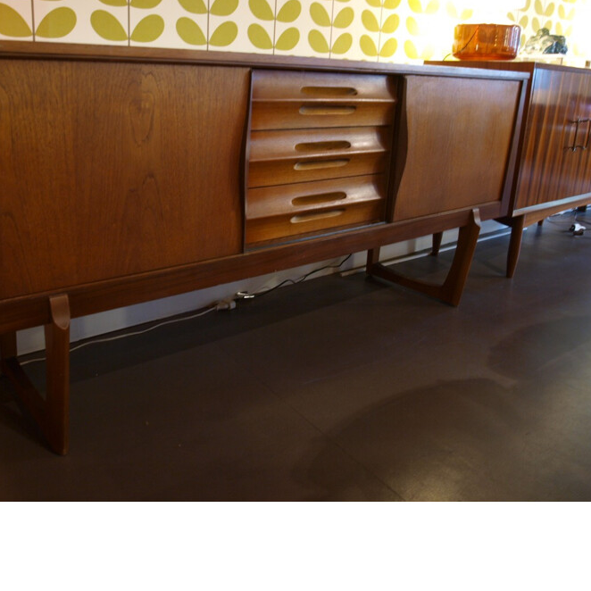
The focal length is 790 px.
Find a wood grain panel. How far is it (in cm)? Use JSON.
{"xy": [80, 169], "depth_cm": 150.4}
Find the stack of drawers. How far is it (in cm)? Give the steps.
Location: (316, 153)
Edges: (278, 240), (353, 74)
Apparent span = √((353 - 278)² + (240 - 74)²) = 182 px
Physical span ≈ 42.5 cm
Depth = focal length · physical span / apparent span = 790 · 42.5 / 182 = 184.5 cm
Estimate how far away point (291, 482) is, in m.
1.56
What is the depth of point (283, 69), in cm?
172.1
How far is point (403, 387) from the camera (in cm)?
189.2
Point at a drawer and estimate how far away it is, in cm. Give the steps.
Location: (317, 154)
Edges: (249, 162), (388, 147)
Apparent span = √((388 - 249)² + (162 - 147)²) = 140 px
Physical span ≈ 32.7 cm
Depth = focal length · physical span / apparent span = 790 · 32.7 / 140 = 184.5 cm
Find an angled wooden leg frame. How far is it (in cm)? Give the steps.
Location: (54, 375)
Edges: (49, 298), (49, 446)
Apparent span = 446 - 298 = 148 px
Physical span ≈ 30.1 cm
Depth = focal length · physical span / apparent span = 790 · 30.1 / 148 = 160.7 cm
